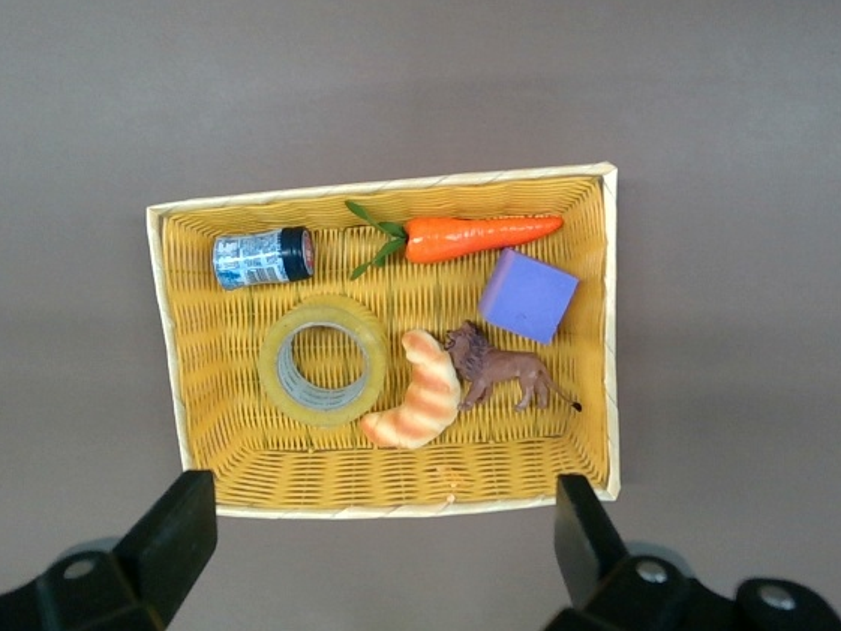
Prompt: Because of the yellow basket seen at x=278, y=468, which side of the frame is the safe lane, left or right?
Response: right

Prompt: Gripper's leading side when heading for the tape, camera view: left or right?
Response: left

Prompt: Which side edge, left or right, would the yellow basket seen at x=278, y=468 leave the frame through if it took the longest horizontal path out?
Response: right

